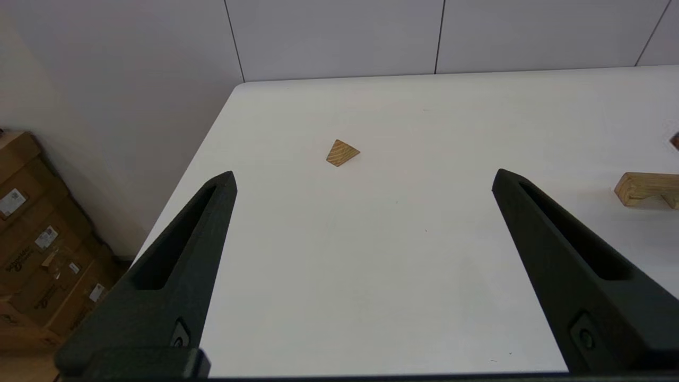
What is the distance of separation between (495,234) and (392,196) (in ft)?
0.414

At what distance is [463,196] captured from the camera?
0.429 m

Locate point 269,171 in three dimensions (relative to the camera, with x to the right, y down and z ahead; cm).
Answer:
(-10.6, -3.4, 47.9)

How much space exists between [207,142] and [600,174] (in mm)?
567

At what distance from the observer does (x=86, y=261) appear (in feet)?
3.453

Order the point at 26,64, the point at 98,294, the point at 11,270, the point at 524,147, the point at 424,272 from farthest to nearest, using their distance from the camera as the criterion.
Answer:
the point at 98,294 > the point at 11,270 > the point at 26,64 > the point at 524,147 > the point at 424,272

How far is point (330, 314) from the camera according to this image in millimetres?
314

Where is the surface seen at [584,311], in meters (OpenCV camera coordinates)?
(0.054, 0.026, 0.077)

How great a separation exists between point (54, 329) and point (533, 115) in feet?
4.212

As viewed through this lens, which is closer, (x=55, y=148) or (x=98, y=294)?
(x=55, y=148)

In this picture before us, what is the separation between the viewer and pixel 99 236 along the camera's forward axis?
1.112 metres

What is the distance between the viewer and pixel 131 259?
121.2cm

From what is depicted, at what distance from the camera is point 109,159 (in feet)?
2.784

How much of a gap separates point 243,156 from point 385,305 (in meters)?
0.314

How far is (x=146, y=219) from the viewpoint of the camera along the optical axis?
0.994 meters

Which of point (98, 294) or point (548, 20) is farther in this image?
point (98, 294)

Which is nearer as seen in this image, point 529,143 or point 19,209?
point 529,143

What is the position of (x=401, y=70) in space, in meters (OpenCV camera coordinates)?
(0.118, -0.259, 0.703)

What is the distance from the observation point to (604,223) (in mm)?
385

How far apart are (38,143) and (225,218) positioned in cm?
110.3

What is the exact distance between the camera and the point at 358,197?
0.434 metres

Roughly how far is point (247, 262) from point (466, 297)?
0.730 feet

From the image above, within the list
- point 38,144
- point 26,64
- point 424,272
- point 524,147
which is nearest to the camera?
point 424,272
